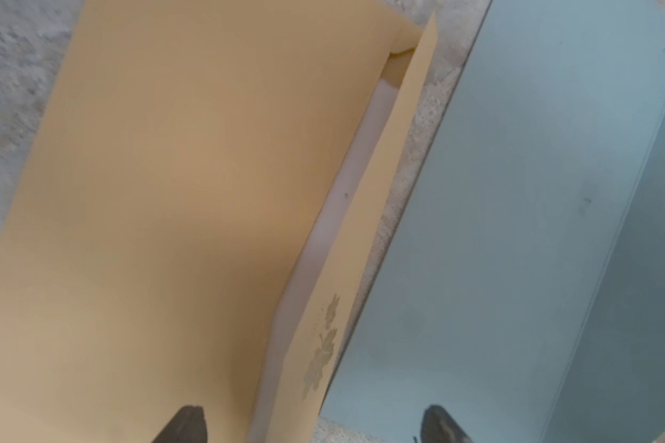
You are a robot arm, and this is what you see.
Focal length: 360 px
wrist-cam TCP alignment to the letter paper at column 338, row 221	right 1.0 centimeters, up 2.7 centimeters
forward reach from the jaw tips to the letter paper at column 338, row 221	5.5 centimeters
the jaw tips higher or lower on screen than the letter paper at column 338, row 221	lower
